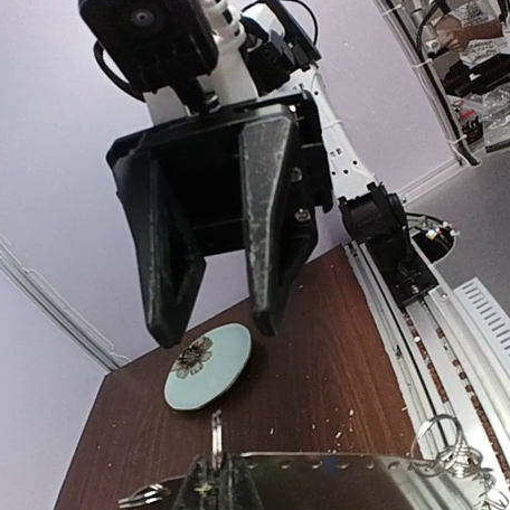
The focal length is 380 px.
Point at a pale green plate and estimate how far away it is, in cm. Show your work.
Pixel: (229, 358)
Endpoints: (169, 406), (247, 328)
Size in pixels = √((247 - 169)² + (406 - 328)²) = 110 px
True size ≈ 20.1 cm
Distance = focal length · true size / size in pixels = 380 · 20.1 / 110 = 69.4 cm
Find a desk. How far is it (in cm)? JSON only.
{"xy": [345, 372], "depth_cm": 47.8}
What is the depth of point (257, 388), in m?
0.569
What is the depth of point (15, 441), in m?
0.665
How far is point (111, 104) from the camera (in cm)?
67.3
